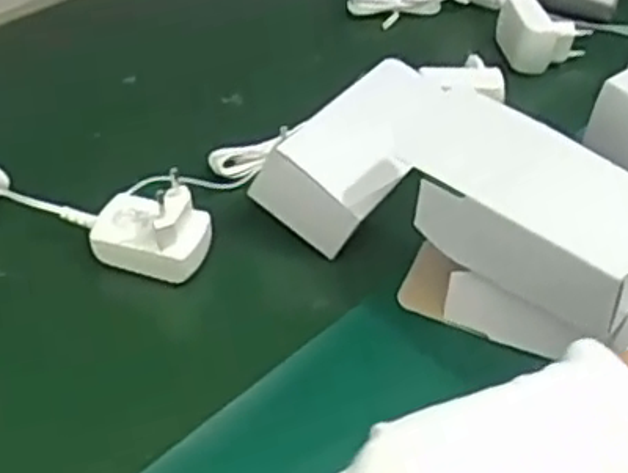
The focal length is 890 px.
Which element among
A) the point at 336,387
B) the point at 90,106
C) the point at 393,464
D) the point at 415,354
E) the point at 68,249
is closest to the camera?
the point at 393,464

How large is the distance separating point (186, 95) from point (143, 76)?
0.035 m

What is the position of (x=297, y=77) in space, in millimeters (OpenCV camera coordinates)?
(-12, -112, 638)

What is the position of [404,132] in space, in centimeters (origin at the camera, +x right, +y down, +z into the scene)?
(5.8, -6.6, 57.1)

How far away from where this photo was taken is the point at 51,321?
49.3 centimetres

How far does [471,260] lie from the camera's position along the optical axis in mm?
455

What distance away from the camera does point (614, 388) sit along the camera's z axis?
220 millimetres

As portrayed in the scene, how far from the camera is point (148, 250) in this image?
0.491 metres

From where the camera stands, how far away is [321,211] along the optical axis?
50.0 cm

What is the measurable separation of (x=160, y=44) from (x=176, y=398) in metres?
0.285

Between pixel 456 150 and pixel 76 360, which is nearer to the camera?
pixel 76 360

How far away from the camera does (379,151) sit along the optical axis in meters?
0.580

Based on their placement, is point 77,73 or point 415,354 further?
point 77,73

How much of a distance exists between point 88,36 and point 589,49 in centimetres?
38.6

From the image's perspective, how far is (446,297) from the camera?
478 millimetres

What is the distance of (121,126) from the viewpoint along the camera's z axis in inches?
25.56

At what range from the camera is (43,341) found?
488 millimetres

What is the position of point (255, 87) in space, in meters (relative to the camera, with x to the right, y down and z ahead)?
(-0.041, -0.105, 0.635)

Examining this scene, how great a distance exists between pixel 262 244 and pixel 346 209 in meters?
0.061

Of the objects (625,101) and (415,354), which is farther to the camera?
(625,101)

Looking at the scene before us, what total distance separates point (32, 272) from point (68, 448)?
104 mm

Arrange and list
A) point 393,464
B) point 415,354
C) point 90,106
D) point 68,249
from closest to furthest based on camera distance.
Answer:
1. point 393,464
2. point 415,354
3. point 68,249
4. point 90,106

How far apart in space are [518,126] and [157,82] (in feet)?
0.908
